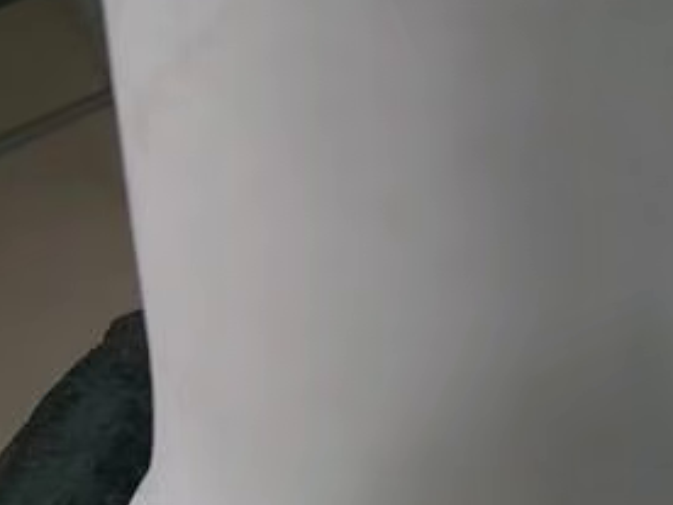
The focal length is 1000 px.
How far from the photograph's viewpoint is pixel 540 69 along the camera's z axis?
50 millimetres

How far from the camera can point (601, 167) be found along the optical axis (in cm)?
5.2

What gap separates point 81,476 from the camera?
67mm

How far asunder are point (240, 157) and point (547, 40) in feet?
0.06

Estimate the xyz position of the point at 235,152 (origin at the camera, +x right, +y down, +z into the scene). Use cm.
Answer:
(-0.5, -0.5, 5.5)

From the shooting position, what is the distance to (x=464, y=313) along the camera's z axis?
54mm

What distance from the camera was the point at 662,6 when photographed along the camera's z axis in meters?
0.05

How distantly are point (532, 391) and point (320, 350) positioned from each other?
12 mm

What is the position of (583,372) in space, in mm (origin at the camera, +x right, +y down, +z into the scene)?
(14, 7, 55)

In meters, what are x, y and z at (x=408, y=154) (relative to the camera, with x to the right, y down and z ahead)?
(0.004, -0.005, 0.051)

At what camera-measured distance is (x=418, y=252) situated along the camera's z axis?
2.09 inches

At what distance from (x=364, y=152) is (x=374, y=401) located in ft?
0.05

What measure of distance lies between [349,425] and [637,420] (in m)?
0.02

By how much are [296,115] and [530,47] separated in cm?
1.2

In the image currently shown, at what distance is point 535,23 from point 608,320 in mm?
17

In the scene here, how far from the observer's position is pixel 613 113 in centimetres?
5.1

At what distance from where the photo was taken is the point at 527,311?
0.05 meters

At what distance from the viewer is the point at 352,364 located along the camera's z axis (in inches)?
2.24
